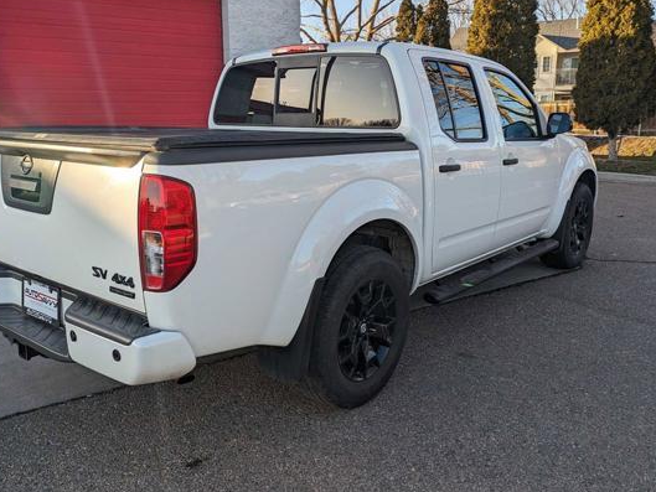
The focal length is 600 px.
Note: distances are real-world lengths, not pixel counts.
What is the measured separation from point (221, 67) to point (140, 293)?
6.87m

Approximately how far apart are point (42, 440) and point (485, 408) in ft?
7.32

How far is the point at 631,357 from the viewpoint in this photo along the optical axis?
3.90 meters

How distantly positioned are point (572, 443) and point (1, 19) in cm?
715

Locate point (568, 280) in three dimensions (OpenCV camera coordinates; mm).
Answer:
(2175, 312, 5574)

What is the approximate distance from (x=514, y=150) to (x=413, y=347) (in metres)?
1.65

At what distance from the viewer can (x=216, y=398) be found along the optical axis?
10.9 feet

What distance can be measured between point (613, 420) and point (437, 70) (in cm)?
227

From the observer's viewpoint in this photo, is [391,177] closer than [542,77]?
Yes

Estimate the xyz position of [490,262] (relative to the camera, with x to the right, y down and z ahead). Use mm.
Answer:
(1261, 123, 4754)

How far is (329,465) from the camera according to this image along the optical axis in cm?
272

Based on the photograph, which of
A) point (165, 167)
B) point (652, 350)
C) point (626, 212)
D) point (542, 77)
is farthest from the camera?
point (542, 77)

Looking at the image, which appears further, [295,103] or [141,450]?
[295,103]

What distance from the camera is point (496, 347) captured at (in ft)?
13.3

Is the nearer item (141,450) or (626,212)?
(141,450)

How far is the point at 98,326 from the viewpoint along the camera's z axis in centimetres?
233

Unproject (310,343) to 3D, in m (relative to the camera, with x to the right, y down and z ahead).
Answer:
(-0.08, 0.46, 2.86)

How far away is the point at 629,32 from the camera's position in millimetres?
15053

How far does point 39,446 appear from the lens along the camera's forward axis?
9.25ft

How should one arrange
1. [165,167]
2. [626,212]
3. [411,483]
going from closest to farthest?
[165,167] < [411,483] < [626,212]

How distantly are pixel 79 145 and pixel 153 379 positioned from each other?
1.01 metres

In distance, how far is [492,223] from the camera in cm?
435

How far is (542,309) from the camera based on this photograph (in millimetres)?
4793
